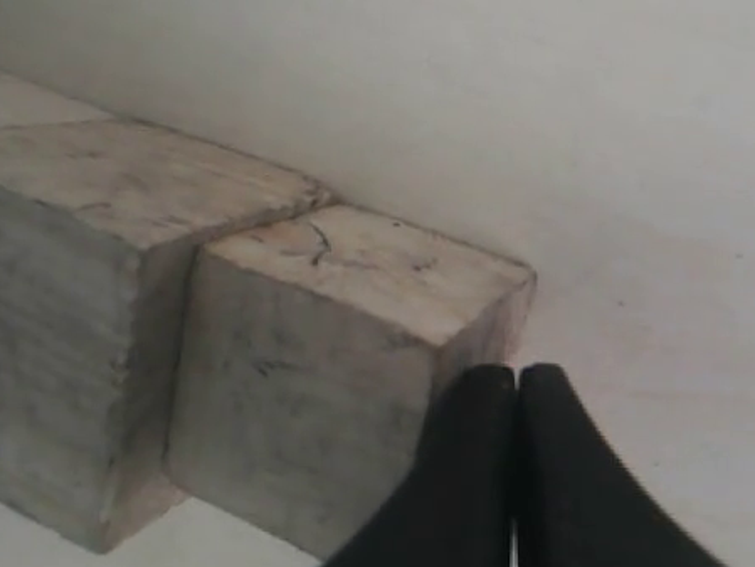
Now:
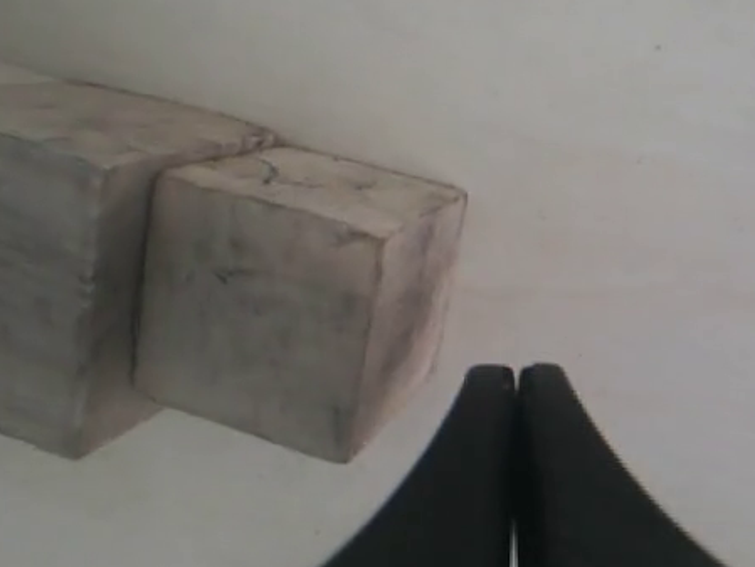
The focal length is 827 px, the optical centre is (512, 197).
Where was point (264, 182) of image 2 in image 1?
[313, 262]
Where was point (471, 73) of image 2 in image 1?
[549, 139]
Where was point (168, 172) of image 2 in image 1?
[210, 247]
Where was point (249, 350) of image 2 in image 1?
[287, 452]
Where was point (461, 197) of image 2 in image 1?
[530, 279]
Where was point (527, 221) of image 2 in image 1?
[602, 307]
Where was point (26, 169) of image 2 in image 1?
[58, 242]
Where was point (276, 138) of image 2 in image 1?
[332, 196]
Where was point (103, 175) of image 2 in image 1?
[140, 257]
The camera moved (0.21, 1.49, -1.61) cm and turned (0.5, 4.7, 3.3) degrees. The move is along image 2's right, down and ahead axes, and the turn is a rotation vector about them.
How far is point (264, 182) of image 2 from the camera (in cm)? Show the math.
Match in image 1: (313, 262)
Lens distortion: small
With the camera's turn undone = (313, 262) rotated by (-0.5, -4.7, -3.3) degrees = (244, 284)
Shift in y = 284 - 182 = 102 px
Pixels from centre = 284 - 197 = 87 px
Depth = (focal length · move down - pixels from centre · move ahead) / shift = (827 · 1.49 - 87 · (-1.61)) / 102 = (1232.23 - (-140.07)) / 102 = 1372.3 / 102 = 13.5 cm
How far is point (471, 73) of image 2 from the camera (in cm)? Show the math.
Match in image 1: (549, 139)
Lens distortion: small
With the camera's turn undone = (549, 139) rotated by (-0.5, -4.7, -3.3) degrees = (478, 146)
Shift in y = 146 - 73 = 73 px
Pixels from centre = 146 - 197 = -51 px
Depth = (focal length · move down - pixels from centre · move ahead) / shift = (827 · 1.49 - (-51) · (-1.61)) / 73 = (1232.23 - 82.11) / 73 = 1150.12 / 73 = 15.8 cm
